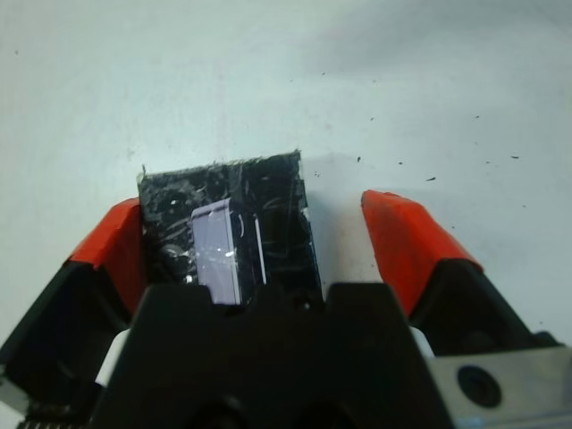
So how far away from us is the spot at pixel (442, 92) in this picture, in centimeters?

The camera is 14.3 centimeters from the spot at pixel (442, 92).

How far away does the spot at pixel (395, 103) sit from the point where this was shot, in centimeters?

Looks like 14.8 centimeters.

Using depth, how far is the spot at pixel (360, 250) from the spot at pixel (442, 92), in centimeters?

Around 9.6 centimeters, point to point.

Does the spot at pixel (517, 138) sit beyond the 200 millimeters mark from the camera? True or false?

False.

